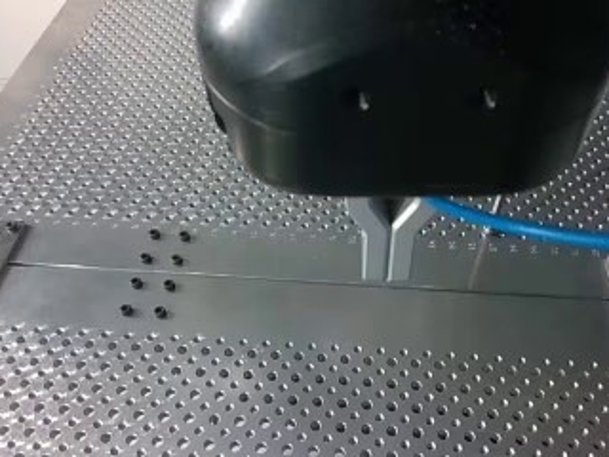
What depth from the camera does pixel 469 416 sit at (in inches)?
17.77

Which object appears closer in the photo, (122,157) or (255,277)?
(255,277)

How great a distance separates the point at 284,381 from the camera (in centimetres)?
47.6

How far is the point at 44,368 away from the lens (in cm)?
49.4

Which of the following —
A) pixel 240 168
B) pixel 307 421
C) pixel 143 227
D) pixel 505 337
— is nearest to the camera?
pixel 307 421

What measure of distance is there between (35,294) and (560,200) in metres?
0.53

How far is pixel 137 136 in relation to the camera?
69.3 cm

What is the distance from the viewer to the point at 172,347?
50.2 cm

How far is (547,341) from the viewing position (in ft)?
1.61

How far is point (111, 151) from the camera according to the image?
0.68 metres

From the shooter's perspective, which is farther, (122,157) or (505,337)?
(122,157)

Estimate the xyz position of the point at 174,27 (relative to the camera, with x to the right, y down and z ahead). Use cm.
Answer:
(-18.5, -28.6, 85.1)

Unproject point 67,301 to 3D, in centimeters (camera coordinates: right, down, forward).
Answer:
(-21.4, 6.7, 53.9)

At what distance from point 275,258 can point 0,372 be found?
9.84 inches

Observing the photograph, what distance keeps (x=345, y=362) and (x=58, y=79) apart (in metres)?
0.54

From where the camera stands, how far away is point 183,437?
0.45 metres

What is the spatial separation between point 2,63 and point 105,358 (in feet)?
1.75

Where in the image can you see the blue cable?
(577, 237)
